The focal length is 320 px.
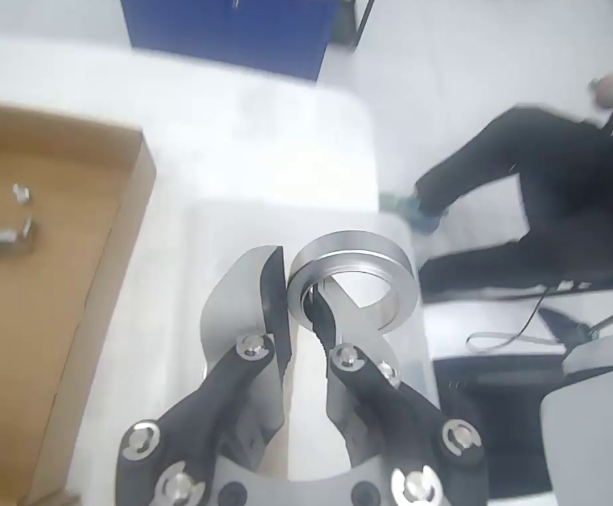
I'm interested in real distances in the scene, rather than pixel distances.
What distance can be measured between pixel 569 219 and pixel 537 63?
200.3 cm

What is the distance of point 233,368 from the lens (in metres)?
0.08

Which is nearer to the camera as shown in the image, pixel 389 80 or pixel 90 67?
pixel 90 67

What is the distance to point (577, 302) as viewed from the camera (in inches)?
42.77

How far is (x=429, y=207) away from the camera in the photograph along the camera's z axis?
1167 mm

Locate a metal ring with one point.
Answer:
(405, 270)

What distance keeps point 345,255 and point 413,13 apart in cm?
254.3

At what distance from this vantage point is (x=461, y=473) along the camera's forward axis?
63 mm

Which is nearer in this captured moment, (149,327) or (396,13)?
(149,327)

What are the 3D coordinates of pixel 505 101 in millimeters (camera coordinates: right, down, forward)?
(1157, -881, 1850)

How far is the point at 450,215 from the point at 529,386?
0.83 meters

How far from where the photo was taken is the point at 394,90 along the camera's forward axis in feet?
5.48

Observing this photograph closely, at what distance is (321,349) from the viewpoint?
0.33 meters

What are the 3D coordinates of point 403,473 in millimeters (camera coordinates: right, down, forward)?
(19, 44, 58)

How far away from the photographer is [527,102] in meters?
1.90

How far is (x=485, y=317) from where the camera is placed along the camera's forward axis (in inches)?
31.92

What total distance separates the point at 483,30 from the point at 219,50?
2009mm

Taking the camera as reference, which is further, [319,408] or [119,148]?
[119,148]
